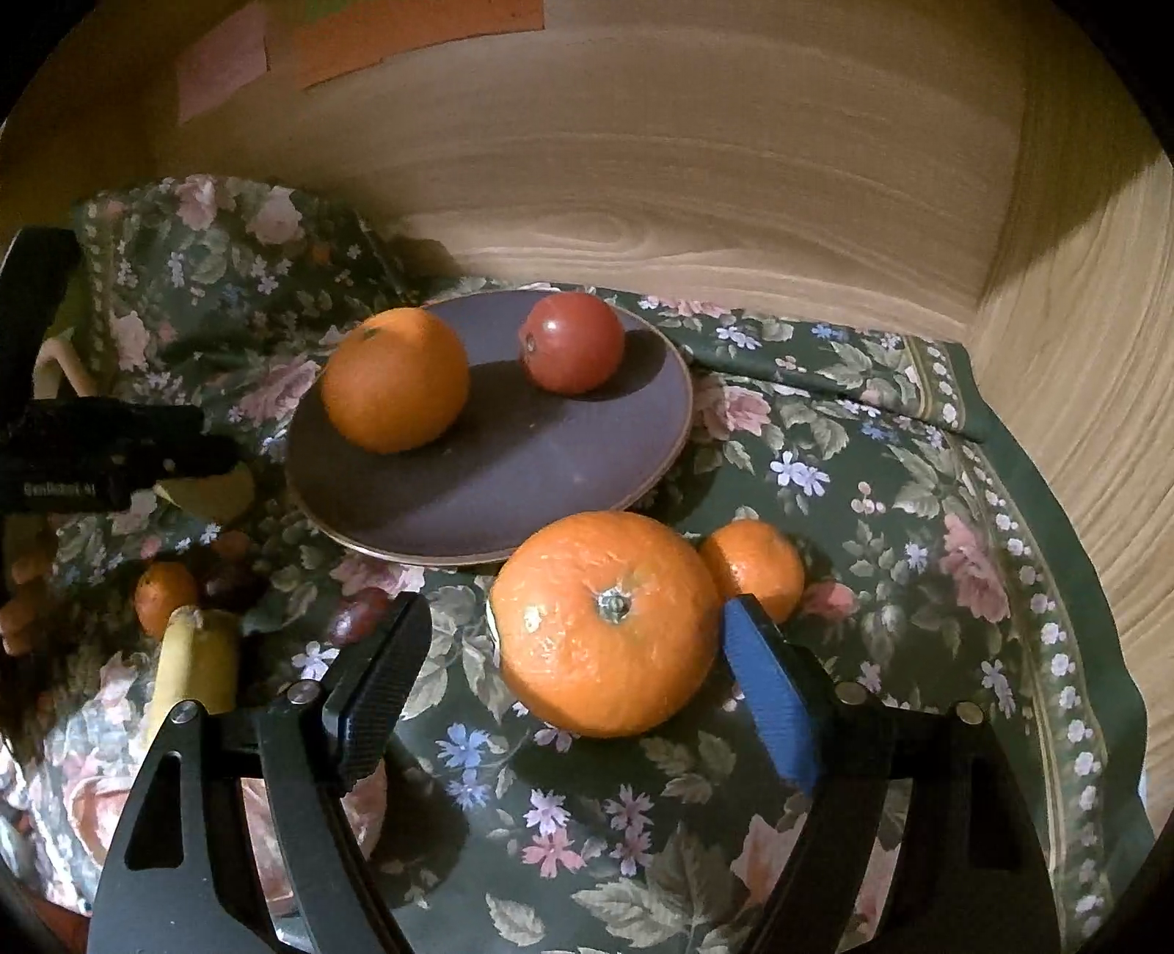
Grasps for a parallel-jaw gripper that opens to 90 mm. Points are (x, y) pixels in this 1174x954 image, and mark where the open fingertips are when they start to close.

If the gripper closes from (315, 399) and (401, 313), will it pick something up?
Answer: No

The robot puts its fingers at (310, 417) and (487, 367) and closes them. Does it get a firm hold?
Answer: Yes

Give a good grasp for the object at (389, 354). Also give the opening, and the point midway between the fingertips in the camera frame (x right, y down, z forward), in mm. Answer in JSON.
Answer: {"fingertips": [[305, 426], [491, 363]], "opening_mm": 89, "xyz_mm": [-78, -41, 185]}

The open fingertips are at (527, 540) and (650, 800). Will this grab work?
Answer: Yes

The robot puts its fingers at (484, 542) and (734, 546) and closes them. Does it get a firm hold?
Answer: No

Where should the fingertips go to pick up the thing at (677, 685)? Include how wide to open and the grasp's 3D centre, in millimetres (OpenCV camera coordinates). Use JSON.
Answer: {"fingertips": [[459, 632], [747, 650]], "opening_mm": 84, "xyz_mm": [8, 45, 122]}

